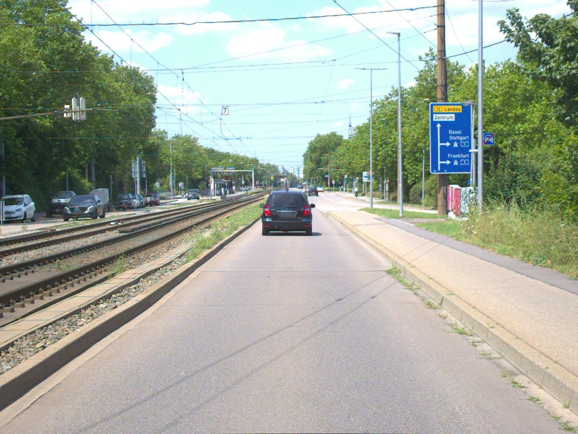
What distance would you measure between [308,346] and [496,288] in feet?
18.1

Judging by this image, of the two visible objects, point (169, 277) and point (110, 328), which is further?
point (169, 277)

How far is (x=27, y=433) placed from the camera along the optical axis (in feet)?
26.1

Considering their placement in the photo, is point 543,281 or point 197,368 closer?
point 197,368

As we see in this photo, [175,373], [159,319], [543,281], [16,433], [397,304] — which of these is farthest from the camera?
[543,281]

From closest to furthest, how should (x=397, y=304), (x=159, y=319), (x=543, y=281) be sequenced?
1. (x=159, y=319)
2. (x=397, y=304)
3. (x=543, y=281)

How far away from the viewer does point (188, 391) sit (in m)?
9.66

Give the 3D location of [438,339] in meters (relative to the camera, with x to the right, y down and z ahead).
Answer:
(1.58, 1.29, 13.07)

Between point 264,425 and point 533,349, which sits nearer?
point 264,425

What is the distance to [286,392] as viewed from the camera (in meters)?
9.67

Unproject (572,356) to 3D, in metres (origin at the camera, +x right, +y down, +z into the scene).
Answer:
(2.42, 1.19, 10.58)

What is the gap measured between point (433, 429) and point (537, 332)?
4408 millimetres

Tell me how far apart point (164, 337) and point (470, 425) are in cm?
562

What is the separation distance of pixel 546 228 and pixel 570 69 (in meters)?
5.33

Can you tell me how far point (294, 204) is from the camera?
138 feet

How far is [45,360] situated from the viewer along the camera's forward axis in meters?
10.3

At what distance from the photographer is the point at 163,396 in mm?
9359

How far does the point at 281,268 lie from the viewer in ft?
79.5

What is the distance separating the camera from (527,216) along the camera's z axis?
26.0 metres

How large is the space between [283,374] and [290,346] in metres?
1.90

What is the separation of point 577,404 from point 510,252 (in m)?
16.7

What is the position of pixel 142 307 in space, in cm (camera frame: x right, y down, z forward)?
(-182, 111, 1541)

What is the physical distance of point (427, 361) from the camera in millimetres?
11567
